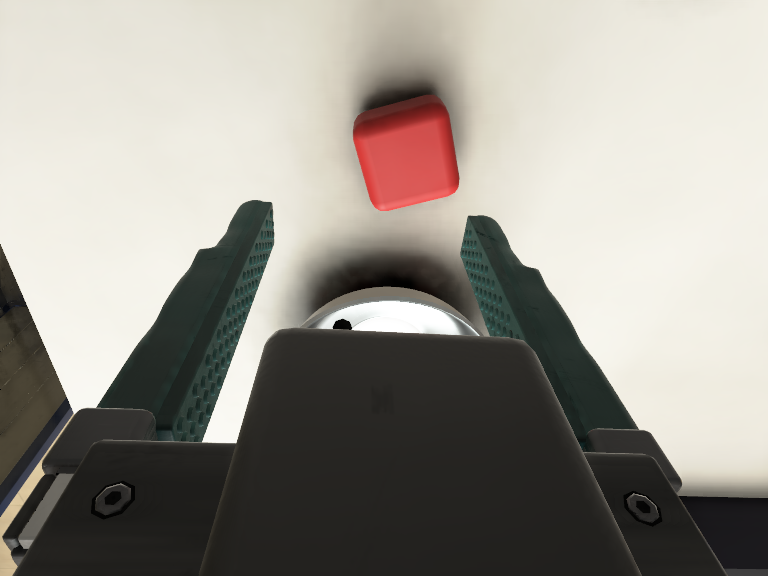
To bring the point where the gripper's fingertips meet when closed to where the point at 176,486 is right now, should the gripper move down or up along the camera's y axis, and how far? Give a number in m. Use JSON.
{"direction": "down", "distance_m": 0.047}

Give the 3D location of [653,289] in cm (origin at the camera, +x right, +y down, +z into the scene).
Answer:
(19.2, 0.1, 31.9)

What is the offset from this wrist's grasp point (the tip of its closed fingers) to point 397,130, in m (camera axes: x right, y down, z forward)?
(0.012, -0.055, 0.053)

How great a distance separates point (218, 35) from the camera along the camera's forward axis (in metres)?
0.23

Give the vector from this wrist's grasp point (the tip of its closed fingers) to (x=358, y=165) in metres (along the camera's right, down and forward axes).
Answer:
(-0.010, -0.050, 0.097)

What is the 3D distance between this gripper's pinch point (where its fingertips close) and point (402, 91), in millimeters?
114

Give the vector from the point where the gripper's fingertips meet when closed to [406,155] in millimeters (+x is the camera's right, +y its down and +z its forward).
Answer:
(17, -45, 59)

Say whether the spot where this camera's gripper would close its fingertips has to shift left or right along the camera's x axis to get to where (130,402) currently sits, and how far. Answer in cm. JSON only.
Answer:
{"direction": "left", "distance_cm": 3.9}

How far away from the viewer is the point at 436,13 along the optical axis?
0.22 metres

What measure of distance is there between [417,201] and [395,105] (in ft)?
0.17

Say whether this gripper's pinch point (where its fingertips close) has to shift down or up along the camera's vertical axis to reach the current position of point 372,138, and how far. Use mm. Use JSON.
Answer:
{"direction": "up", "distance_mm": 52}

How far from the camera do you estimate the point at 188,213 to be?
0.28 meters

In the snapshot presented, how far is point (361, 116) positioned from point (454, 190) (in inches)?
2.45

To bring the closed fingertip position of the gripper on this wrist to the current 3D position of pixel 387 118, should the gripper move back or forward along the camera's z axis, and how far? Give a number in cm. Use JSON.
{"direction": "forward", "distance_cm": 5.3}

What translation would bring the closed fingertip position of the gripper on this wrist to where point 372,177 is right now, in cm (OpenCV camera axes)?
(-0.1, -3.5, 6.6)

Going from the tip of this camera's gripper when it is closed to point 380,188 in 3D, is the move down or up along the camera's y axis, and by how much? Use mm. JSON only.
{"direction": "up", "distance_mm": 30}

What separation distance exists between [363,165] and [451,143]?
0.05 metres

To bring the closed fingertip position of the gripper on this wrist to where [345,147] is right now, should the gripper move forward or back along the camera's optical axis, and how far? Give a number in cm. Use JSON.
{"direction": "forward", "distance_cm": 9.1}

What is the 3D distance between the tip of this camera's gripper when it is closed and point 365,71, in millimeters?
116

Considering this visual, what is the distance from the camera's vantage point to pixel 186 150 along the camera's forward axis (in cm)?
25.7
